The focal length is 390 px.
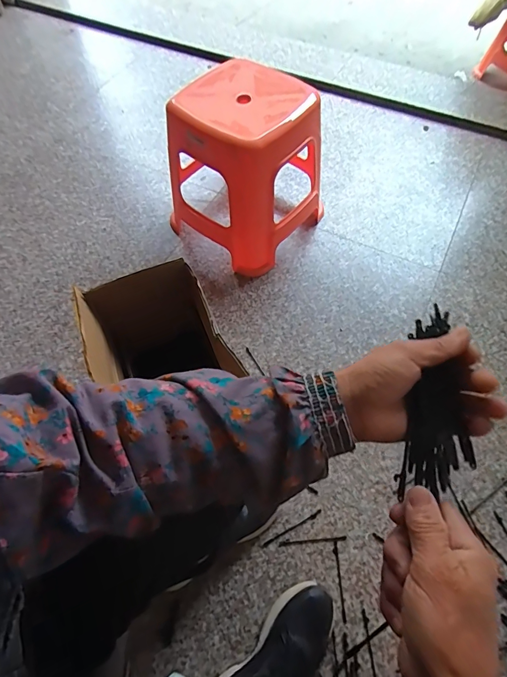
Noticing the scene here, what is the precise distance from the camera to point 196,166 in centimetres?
100.7

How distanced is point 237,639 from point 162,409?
0.546 meters

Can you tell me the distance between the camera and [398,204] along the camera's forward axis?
1058mm

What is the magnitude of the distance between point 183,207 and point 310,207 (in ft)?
1.022

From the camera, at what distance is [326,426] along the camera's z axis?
28.1cm

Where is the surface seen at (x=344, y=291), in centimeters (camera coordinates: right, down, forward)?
(21.7, -11.1, 92.5)

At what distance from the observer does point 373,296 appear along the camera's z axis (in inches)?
36.28

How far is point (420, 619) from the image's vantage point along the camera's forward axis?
222 millimetres

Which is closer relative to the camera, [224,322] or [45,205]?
[224,322]

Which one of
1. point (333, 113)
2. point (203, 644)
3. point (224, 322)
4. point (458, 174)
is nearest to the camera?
point (203, 644)

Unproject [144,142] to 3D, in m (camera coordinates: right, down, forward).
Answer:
(-0.336, -0.605, 1.202)

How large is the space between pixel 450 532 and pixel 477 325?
2.428ft

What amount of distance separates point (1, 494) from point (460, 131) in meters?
1.442

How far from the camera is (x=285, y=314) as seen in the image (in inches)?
35.51

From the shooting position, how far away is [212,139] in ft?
2.439

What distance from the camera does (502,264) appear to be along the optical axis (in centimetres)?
95.1

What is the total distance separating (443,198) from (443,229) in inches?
4.66

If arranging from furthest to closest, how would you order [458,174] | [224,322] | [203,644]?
[458,174] > [224,322] > [203,644]

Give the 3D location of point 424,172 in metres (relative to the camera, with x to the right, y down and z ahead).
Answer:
(0.495, -0.479, 1.123)

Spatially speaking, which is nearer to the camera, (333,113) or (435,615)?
(435,615)

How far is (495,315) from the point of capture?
0.890m

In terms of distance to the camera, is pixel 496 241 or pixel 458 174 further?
pixel 458 174

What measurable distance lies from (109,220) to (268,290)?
1.562 ft
